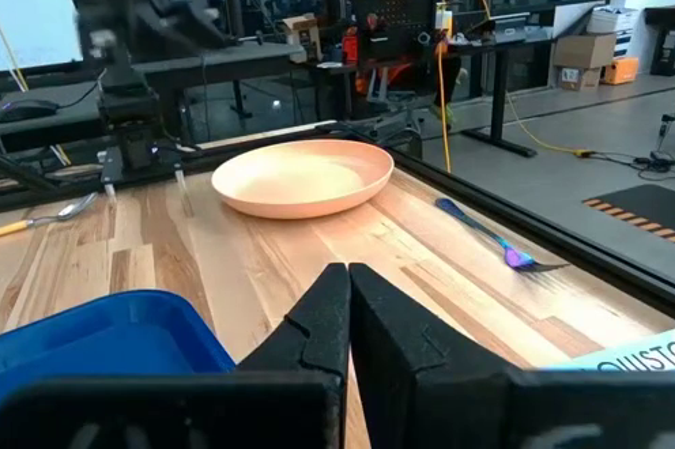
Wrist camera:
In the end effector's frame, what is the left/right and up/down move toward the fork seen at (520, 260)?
Shift 18.7 cm right and 13.6 cm down.
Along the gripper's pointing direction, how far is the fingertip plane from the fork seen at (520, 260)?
27.1 cm.
